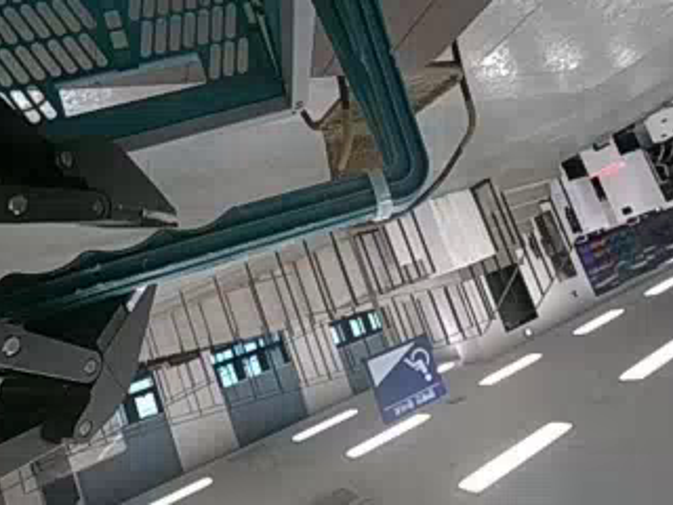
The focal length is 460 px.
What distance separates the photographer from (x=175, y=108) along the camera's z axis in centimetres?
28.2

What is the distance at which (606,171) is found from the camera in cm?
526.7

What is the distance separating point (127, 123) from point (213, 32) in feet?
0.262

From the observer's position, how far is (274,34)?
0.915 ft

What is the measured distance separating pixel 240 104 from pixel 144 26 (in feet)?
0.248

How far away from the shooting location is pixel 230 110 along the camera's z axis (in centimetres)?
28.5

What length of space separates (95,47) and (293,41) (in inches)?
5.30

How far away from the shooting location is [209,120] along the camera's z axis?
0.937ft

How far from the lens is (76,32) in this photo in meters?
0.278

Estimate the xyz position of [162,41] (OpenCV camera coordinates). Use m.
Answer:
(-0.107, -0.131, 0.289)

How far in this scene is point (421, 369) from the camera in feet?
12.462

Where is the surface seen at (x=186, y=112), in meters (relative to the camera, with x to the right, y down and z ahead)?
(-0.091, -0.085, 0.282)

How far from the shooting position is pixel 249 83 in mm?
292

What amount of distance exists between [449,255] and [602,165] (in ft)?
7.432

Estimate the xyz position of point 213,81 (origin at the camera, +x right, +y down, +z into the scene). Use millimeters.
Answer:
(-77, -107, 290)

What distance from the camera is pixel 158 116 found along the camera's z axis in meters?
0.280
